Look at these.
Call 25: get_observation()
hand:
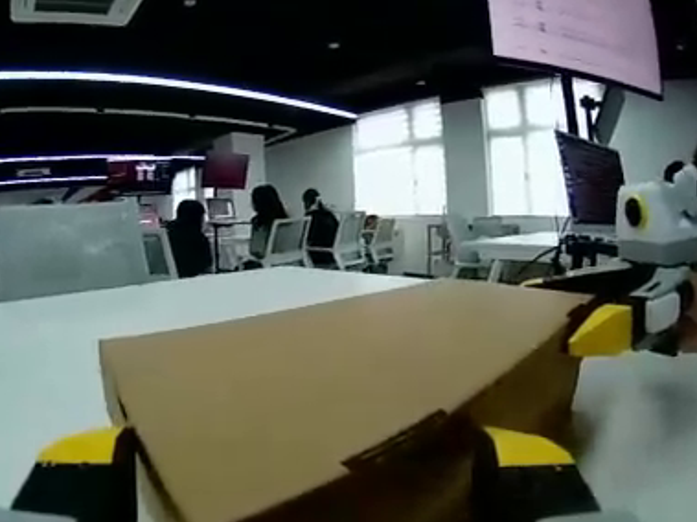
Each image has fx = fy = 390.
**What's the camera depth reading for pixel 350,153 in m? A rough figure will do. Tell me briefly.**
It's about 5.7 m away.

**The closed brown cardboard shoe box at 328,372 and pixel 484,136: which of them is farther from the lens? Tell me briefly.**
It's pixel 484,136.

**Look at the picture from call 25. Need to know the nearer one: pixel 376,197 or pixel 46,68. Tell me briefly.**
It's pixel 46,68.

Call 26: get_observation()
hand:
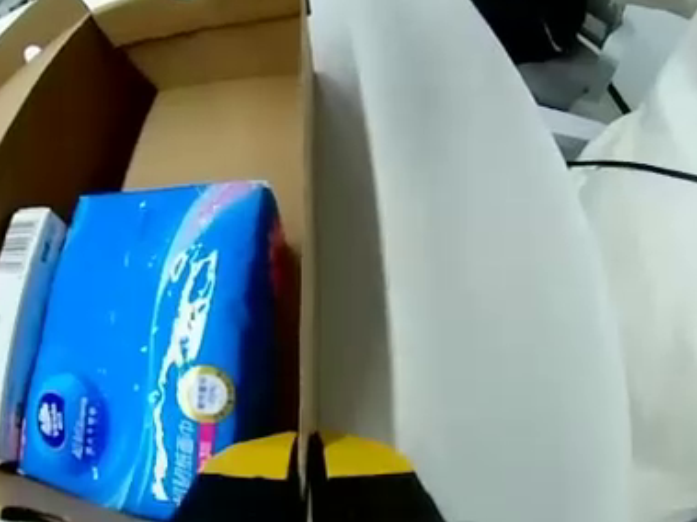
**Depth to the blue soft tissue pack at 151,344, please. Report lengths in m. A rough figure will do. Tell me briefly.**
Approximately 0.1 m.

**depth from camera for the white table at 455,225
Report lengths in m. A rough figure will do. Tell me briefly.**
I'd estimate 0.2 m.

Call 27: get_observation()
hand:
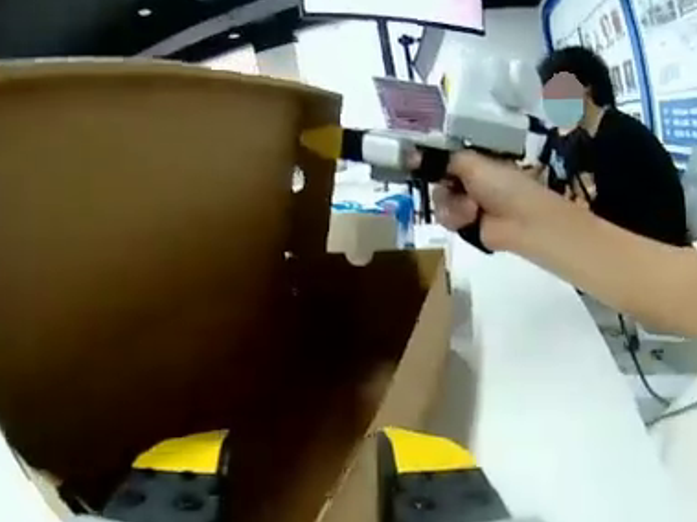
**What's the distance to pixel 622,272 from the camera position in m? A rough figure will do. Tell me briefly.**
Its depth is about 0.2 m.

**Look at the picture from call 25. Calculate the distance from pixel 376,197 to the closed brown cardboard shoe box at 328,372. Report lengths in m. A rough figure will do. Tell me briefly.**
Straight line: 5.6 m.

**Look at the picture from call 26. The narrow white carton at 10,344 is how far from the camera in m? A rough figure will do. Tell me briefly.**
It's about 0.1 m away.

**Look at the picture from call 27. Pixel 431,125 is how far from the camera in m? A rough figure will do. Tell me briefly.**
Close to 1.0 m.

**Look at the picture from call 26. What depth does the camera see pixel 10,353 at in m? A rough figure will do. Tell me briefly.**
Estimated at 0.1 m.

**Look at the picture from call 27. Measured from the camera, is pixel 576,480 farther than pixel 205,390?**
Nope.

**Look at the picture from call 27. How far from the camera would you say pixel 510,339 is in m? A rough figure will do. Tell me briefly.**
The camera is 0.3 m from pixel 510,339.

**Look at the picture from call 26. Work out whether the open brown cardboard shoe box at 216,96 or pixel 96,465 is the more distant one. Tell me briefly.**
The open brown cardboard shoe box at 216,96 sits farther back.

